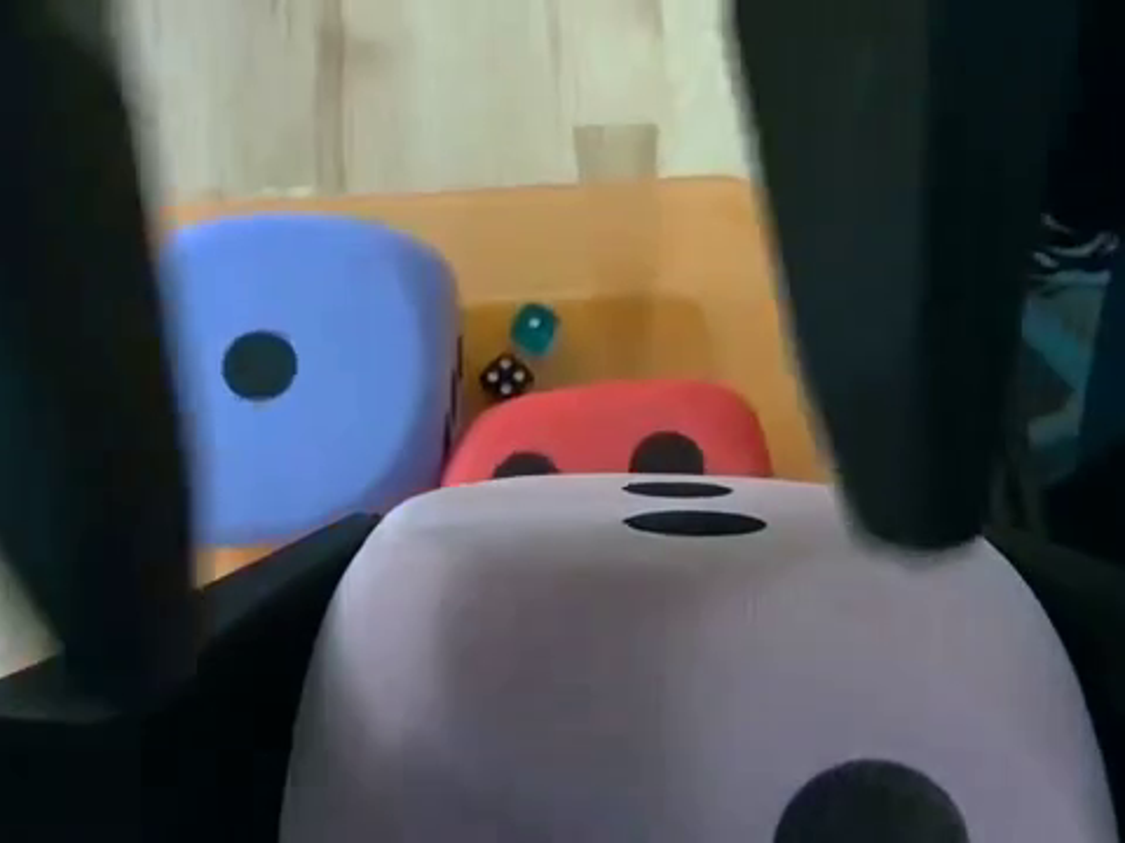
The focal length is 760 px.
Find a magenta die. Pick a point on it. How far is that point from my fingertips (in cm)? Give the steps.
Where the fingertips would meet: pixel (666, 560), depth: about 11.0 cm
Magenta die: pixel (603, 441), depth: about 19.1 cm
Ahead = object depth - fingertip depth = 19.1 - 11.0 = 8.1 cm
Right of the fingertips: about -0.8 cm
Down from the fingertips: about -1.6 cm
Total distance = sqrt(ahead^2 + right^2 + down^2) = sqrt(8.1^2 + (-0.8)^2 + (-1.6)^2) = 8.3 cm
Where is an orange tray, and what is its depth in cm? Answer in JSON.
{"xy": [615, 247], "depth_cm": 29.2}
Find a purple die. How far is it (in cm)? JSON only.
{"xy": [298, 373], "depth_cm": 18.8}
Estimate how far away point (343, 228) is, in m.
0.20
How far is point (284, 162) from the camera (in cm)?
28.6
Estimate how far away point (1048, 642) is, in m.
0.08
